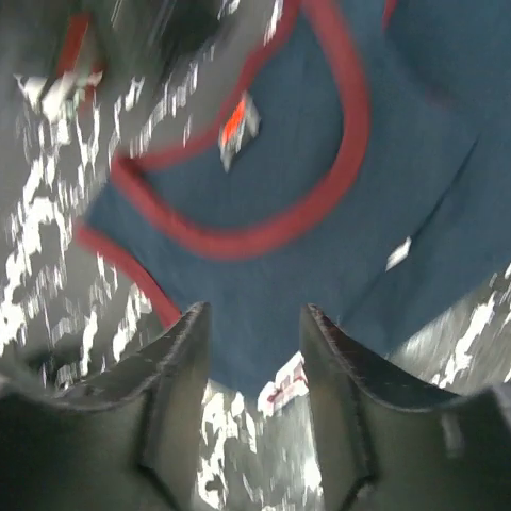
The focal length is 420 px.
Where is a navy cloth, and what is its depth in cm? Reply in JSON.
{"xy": [459, 176], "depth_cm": 28.8}
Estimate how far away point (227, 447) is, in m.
0.353
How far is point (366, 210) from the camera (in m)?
0.290
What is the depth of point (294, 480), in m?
0.337
